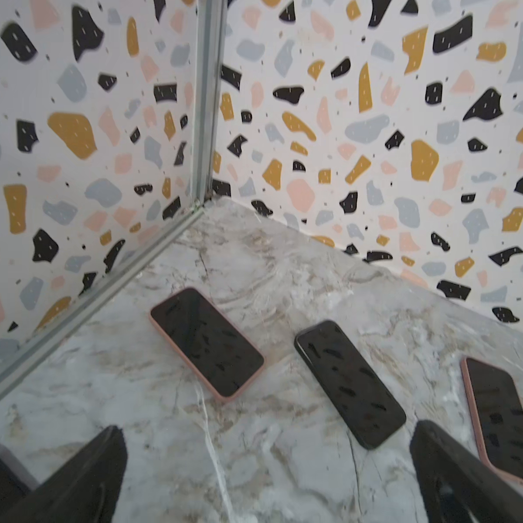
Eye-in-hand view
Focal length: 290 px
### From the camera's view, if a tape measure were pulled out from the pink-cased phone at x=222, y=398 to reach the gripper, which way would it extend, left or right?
right

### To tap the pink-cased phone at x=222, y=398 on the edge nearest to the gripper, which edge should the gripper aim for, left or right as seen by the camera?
right

